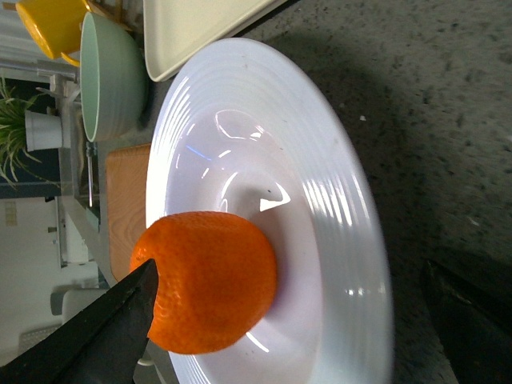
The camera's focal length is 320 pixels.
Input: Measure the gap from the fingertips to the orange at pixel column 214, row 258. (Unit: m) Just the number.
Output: 0.048
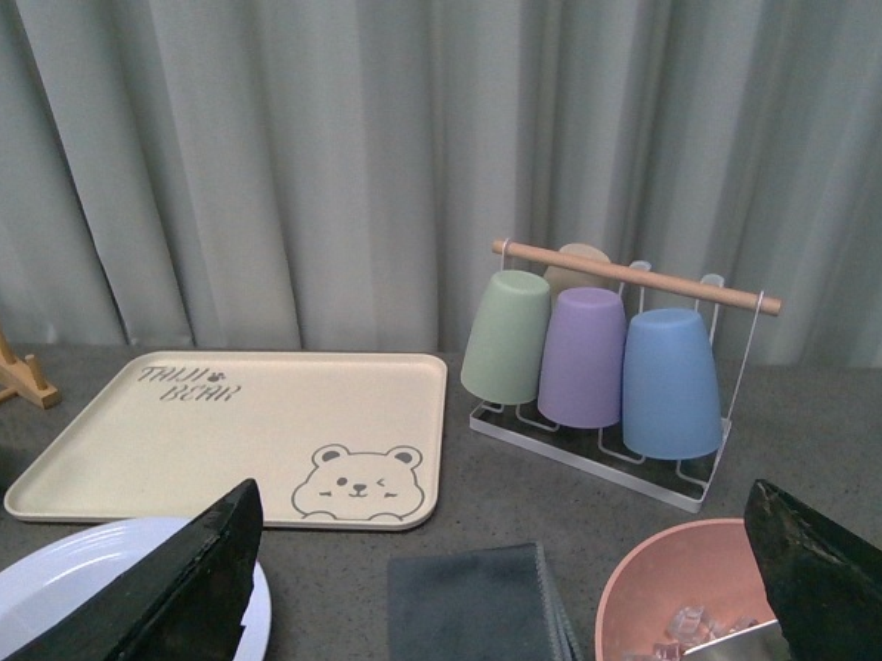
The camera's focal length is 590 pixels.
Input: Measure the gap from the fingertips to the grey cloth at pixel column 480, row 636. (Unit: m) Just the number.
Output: 0.330
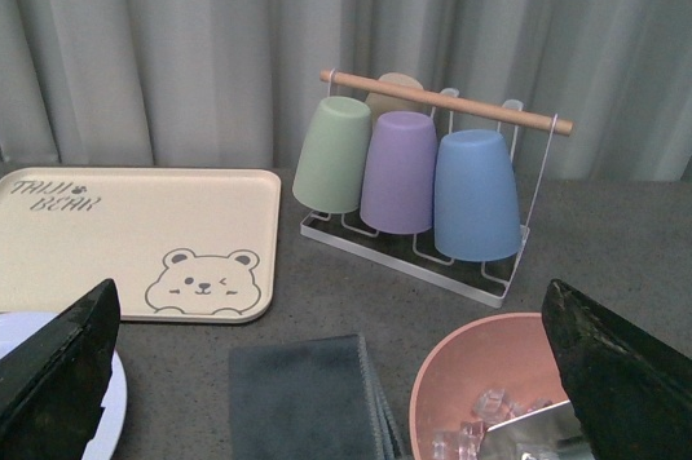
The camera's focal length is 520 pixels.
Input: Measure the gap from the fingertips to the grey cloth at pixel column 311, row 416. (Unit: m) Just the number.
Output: 0.331
